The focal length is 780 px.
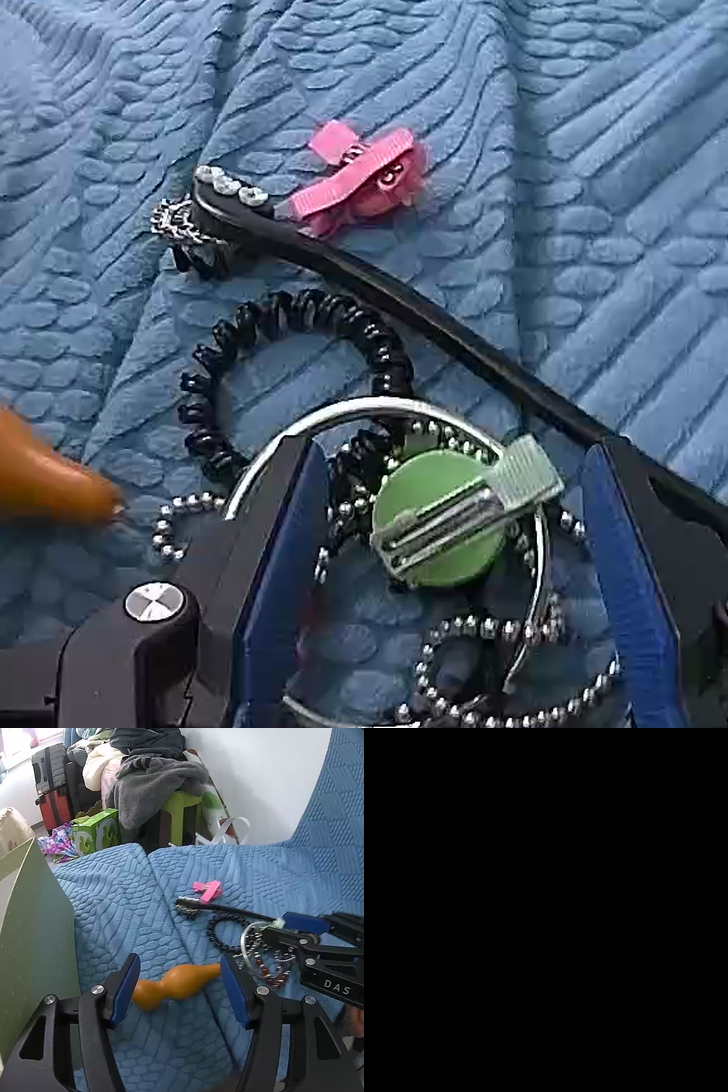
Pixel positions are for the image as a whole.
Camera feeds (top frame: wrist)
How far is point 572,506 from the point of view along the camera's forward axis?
0.480ft

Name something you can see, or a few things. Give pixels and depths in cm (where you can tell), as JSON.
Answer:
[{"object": "silver bangle", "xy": [327, 420]}, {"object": "black headband", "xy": [454, 326], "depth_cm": 16.4}, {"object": "green round clip", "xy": [454, 515], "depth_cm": 13.2}, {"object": "pink bow clip", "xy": [360, 181], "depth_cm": 18.3}, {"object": "black bead bracelet", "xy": [290, 358]}]

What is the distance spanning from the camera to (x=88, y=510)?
15.7 cm

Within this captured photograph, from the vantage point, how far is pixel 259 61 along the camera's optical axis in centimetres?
23.0

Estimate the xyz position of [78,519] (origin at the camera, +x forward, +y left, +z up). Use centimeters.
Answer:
(15.8, 6.2, -3.5)

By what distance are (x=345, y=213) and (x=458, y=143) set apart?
0.038 meters

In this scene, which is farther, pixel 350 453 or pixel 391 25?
pixel 391 25

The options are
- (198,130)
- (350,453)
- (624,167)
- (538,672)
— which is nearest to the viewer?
(538,672)

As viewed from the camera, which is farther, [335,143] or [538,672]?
[335,143]

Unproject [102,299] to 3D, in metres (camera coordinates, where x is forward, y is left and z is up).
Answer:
(0.201, 0.071, 0.016)

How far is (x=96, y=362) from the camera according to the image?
19.2 centimetres

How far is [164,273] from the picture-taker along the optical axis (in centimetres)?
20.2

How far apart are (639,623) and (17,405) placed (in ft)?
0.540

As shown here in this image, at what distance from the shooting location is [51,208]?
229 millimetres

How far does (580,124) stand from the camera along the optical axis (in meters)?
0.194

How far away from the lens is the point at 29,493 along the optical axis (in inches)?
6.19

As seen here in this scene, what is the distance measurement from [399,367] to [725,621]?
9.8cm

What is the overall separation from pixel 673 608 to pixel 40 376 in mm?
167
